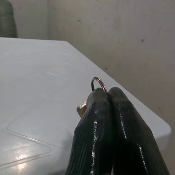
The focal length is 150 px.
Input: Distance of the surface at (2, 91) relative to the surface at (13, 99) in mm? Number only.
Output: 46
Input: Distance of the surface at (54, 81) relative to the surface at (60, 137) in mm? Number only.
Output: 197
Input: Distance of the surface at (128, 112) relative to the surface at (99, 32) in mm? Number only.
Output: 753
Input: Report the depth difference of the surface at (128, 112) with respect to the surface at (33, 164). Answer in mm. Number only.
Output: -118
